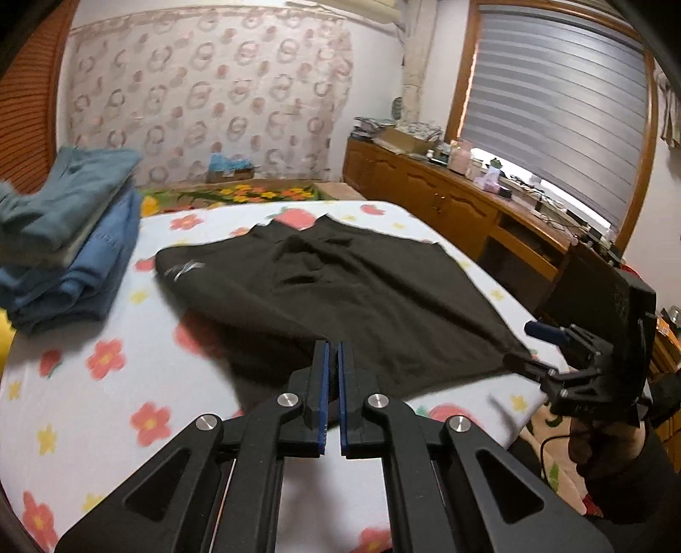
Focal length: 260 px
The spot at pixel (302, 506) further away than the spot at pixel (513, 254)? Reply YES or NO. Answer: NO
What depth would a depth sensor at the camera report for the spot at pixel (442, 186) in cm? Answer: Estimated at 140 cm.
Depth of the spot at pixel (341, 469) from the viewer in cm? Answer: The camera is 14 cm from the spot at pixel (341, 469).
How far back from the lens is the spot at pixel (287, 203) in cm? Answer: Roughly 45 cm from the viewpoint.
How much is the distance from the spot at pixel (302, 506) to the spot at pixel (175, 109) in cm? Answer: Somewhere around 208 cm.
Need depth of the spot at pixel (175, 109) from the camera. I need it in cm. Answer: Close to 127 cm.
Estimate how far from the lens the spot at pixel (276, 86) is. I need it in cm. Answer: The depth is 149 cm.
